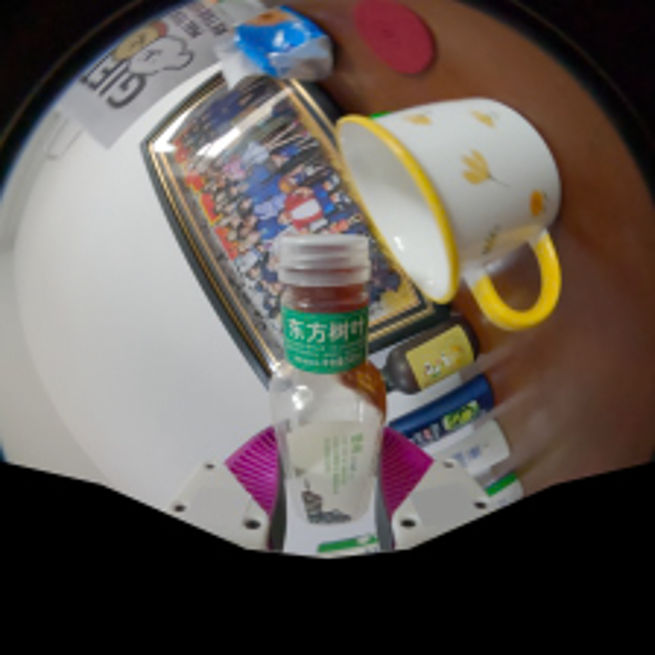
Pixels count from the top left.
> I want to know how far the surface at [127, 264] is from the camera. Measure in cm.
About 43.5 cm
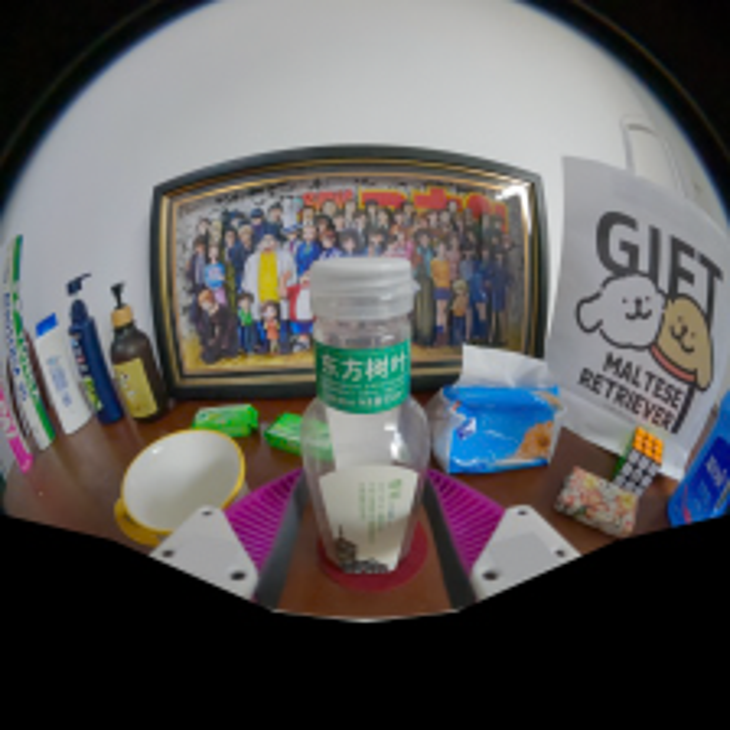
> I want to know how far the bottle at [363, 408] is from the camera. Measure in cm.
About 10.8 cm
